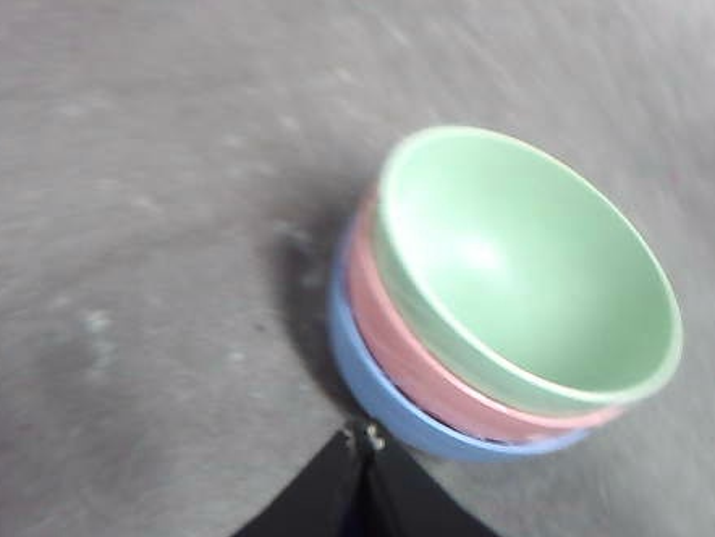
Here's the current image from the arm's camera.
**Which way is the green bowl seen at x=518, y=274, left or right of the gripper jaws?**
Right

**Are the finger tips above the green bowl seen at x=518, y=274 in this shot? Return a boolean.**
False

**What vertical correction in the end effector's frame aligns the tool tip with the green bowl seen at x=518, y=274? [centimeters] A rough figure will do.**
6 centimeters down

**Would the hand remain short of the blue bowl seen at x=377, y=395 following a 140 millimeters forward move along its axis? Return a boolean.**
True

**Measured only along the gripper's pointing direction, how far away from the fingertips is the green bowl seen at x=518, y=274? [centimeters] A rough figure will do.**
28 centimeters

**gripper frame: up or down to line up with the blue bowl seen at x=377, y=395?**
Down

